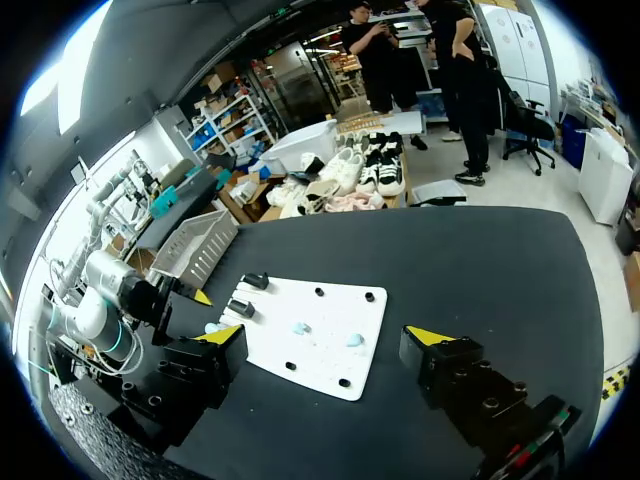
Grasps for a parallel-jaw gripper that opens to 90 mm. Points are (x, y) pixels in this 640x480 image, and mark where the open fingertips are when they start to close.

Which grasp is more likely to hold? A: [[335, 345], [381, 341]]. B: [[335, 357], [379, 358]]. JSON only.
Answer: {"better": "A", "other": "slips"}

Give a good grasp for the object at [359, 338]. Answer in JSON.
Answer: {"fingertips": [[345, 355], [370, 333]]}

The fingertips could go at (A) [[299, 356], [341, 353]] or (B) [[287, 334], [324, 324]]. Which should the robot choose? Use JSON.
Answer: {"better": "B", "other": "misses"}

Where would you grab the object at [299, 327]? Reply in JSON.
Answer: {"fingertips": [[294, 334], [316, 330]]}

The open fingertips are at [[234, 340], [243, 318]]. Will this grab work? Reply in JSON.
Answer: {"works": false, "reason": "misses"}

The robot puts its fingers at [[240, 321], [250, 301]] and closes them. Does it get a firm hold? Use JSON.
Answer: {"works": true}

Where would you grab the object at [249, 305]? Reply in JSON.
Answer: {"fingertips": [[241, 322], [244, 300]]}

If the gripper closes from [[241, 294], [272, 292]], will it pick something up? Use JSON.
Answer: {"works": false, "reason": "slips"}

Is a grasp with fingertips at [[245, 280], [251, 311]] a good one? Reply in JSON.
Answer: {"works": false, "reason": "blocked"}

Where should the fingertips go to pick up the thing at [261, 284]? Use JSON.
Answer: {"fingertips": [[255, 270], [263, 299]]}

